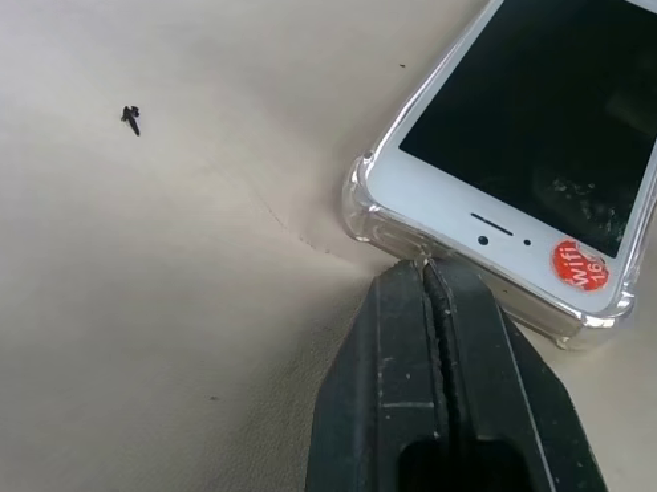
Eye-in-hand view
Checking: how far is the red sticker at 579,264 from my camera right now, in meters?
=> 0.103 m.
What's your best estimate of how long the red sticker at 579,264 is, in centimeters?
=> 1.2 cm.
